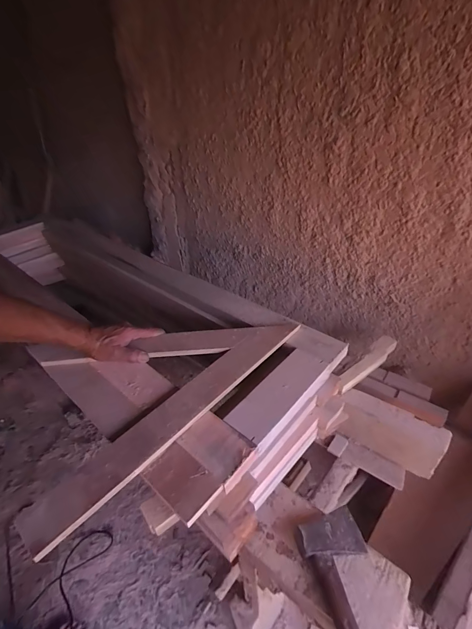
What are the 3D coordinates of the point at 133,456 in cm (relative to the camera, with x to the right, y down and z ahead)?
(-13.9, 19.4, 43.8)

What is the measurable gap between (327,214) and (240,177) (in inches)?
12.92

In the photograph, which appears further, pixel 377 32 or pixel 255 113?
pixel 255 113

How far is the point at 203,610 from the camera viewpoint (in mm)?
1005

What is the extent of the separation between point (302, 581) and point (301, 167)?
964 mm

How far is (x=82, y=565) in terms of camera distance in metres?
1.102

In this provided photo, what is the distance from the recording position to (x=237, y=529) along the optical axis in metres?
0.501

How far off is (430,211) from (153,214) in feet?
3.379

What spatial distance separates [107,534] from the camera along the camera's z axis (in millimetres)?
1180

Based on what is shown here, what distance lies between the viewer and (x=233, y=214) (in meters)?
1.141

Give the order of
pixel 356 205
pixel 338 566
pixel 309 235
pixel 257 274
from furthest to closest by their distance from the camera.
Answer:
pixel 257 274, pixel 309 235, pixel 356 205, pixel 338 566

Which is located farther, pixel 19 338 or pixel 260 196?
pixel 260 196

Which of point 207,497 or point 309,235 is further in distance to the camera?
point 309,235

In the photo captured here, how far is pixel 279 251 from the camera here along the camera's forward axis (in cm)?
112.0

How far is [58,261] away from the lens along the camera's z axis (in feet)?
4.237

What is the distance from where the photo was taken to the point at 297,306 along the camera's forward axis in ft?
3.840

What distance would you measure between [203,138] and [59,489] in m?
1.067

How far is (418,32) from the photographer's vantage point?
0.677m

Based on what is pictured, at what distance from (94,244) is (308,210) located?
69.3 cm

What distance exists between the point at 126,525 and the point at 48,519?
1.003 metres

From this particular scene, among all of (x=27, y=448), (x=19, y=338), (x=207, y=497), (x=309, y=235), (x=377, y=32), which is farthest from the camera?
(x=27, y=448)

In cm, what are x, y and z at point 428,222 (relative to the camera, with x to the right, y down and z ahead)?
(49.4, -23.6, 82.0)

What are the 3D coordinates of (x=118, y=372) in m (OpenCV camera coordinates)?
(-0.216, 0.107, 0.589)
